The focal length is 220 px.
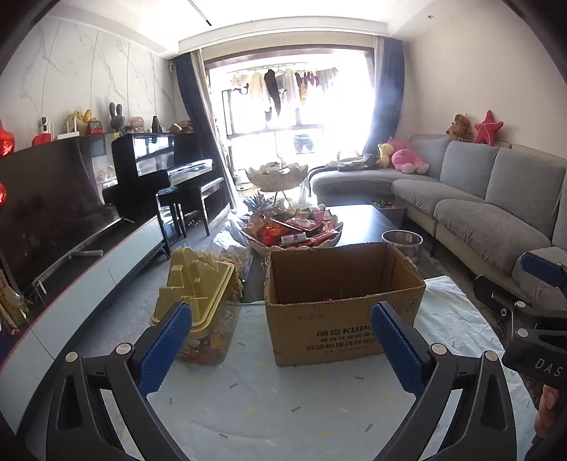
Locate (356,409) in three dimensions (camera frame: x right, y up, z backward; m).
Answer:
(0.112, -0.249, -0.238)

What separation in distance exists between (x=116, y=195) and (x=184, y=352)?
5.820ft

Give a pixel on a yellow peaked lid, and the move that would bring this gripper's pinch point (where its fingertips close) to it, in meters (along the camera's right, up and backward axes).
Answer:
[198, 294], offset (-0.141, -0.057, -0.218)

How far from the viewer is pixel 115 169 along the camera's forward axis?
1.36 meters

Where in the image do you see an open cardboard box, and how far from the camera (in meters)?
(340, 312), 0.270 meters

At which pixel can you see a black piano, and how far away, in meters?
[159, 159], 1.766 meters

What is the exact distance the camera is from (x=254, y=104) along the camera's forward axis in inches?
117.31

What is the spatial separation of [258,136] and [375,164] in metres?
2.57

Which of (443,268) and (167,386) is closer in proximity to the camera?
(167,386)

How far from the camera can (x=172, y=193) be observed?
1.97 m

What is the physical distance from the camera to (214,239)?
0.55 m

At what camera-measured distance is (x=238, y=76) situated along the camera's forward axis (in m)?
2.68

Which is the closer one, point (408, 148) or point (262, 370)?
point (262, 370)

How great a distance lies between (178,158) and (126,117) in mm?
838

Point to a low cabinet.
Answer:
(88, 295)

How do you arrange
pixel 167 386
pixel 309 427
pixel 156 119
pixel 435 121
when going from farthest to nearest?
pixel 435 121, pixel 156 119, pixel 167 386, pixel 309 427

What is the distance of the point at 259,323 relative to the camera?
0.44 m

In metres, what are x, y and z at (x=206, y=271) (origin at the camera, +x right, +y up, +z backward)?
(-0.136, -0.055, -0.383)

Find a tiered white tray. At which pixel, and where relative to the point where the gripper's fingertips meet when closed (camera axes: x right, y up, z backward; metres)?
[293, 231], offset (0.035, 0.062, -0.457)

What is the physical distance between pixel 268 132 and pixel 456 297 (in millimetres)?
4190

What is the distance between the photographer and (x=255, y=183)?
62.5cm

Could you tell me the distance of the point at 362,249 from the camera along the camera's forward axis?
392 mm
